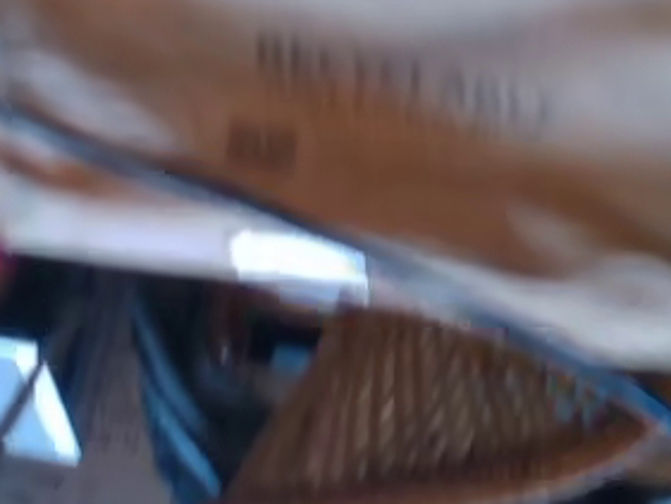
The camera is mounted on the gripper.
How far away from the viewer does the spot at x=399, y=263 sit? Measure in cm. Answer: 49.5 centimeters.
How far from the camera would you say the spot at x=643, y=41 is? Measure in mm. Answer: 394 millimeters.
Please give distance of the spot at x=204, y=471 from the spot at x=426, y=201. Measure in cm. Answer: 154.8 centimeters.
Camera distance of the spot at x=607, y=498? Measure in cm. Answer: 211.1 centimeters.
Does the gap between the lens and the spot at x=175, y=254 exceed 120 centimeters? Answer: No.
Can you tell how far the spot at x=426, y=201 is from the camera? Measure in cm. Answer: 47.6 centimeters.
